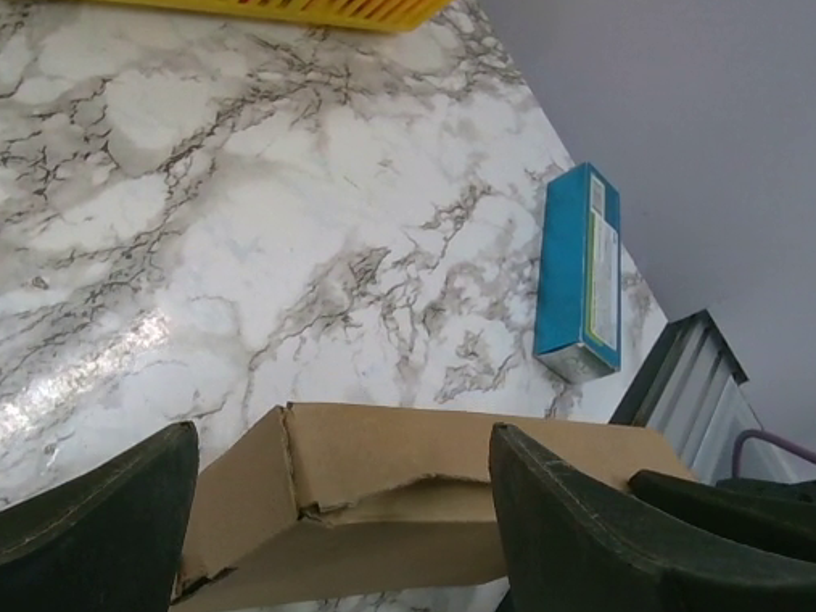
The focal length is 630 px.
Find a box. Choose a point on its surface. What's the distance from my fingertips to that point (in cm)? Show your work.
Where the fingertips would meet: at (340, 440), depth ~ 14.9 cm
Box: at (580, 264), depth ~ 47.0 cm
Ahead = object depth - fingertip depth = 47.0 - 14.9 = 32.1 cm
Right of the fingertips ~ 16.5 cm
Down from the fingertips ~ -9.0 cm
Straight-line distance = sqrt(ahead**2 + right**2 + down**2) = sqrt(32.1**2 + 16.5**2 + (-9.0)**2) = 37.2 cm
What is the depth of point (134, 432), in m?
0.267
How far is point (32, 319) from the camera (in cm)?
25.6
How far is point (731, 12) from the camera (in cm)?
51.1
